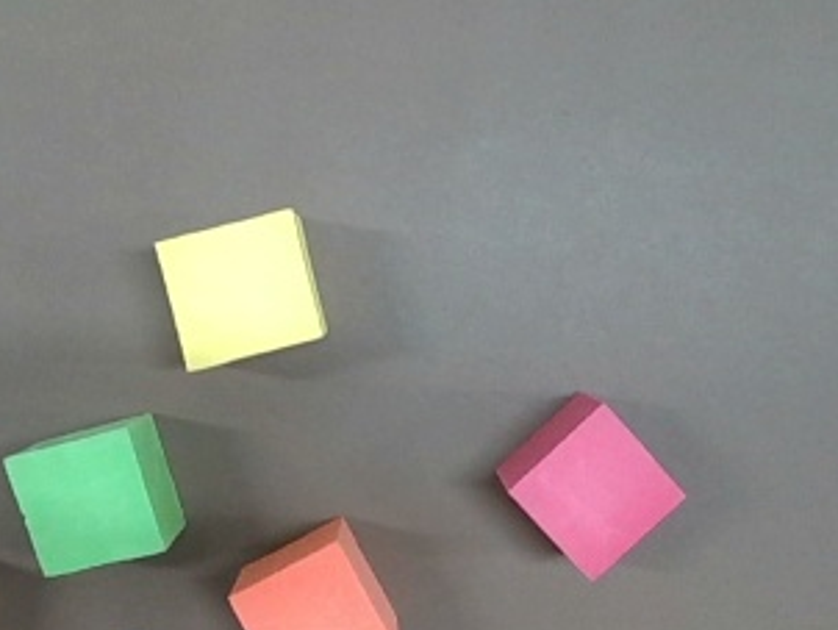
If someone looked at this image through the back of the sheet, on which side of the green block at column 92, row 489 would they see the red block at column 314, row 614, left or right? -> Left
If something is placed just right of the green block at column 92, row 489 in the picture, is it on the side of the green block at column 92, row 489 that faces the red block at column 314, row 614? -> Yes
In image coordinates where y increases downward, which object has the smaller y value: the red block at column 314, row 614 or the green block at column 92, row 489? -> The green block
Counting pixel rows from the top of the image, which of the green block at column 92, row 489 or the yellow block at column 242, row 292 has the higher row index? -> The green block
